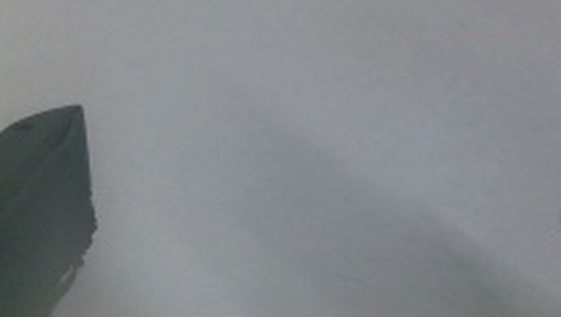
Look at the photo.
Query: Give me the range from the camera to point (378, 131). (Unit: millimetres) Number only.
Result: 154
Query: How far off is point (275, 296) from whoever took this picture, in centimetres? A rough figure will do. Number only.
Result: 14
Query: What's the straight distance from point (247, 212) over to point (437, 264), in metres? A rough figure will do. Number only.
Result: 0.05
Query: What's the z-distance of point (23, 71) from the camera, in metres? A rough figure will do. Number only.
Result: 0.18
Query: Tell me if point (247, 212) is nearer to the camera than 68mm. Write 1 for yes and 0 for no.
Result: 0
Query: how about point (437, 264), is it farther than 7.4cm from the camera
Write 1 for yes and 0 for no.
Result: 1
